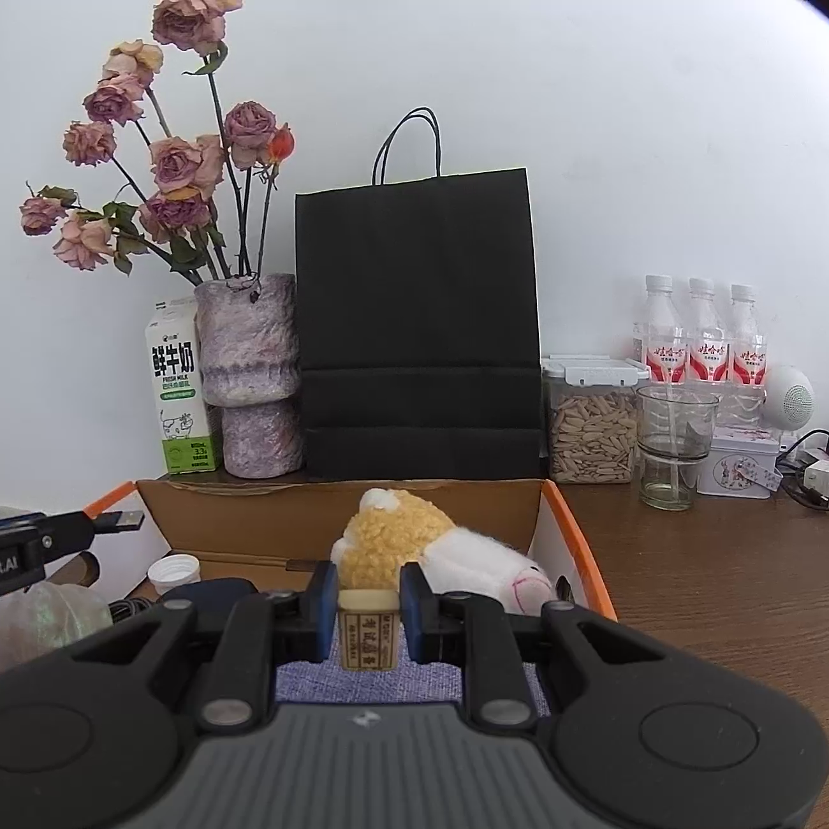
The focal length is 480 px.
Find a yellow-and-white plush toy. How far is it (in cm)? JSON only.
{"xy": [397, 528], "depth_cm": 23.0}
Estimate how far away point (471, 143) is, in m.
0.476
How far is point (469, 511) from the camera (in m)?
0.321
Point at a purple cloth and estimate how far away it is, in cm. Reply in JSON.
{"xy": [301, 680], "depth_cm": 17.3}
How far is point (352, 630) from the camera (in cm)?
12.6
